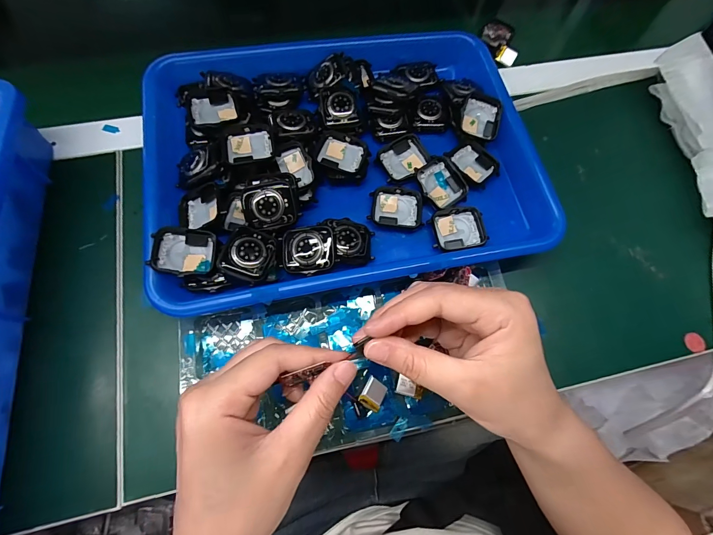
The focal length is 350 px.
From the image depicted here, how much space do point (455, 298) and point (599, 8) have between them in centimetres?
98.6

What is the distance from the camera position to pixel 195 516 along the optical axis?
15.0cm

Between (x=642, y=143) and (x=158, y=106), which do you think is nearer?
(x=158, y=106)

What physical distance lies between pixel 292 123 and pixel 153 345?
22.0cm

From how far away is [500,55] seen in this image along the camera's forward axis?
0.392 metres

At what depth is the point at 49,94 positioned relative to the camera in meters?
1.176

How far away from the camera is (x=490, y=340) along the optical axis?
0.605 ft

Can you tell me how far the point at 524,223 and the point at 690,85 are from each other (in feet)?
0.703

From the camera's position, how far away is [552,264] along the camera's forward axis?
310 mm

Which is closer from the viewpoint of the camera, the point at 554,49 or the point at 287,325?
the point at 287,325

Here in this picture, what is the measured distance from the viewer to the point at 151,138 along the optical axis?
289mm

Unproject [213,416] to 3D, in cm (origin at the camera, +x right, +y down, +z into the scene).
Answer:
(-6.4, 6.6, 15.5)

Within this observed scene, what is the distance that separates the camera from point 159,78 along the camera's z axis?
306mm

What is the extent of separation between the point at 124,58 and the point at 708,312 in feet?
5.066

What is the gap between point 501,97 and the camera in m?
0.329

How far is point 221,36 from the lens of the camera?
1.108m

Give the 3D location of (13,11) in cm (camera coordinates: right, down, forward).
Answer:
(-105.6, -78.9, 106.8)

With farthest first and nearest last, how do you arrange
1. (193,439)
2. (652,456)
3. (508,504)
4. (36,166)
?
(652,456), (508,504), (36,166), (193,439)

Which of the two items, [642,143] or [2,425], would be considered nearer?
[2,425]

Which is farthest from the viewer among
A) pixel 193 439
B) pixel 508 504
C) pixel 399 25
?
pixel 399 25

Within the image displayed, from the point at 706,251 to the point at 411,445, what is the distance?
1.261 feet

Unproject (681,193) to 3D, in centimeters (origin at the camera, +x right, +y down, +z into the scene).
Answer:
(30.5, -7.0, 32.6)

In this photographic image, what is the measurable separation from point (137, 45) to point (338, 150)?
1242mm
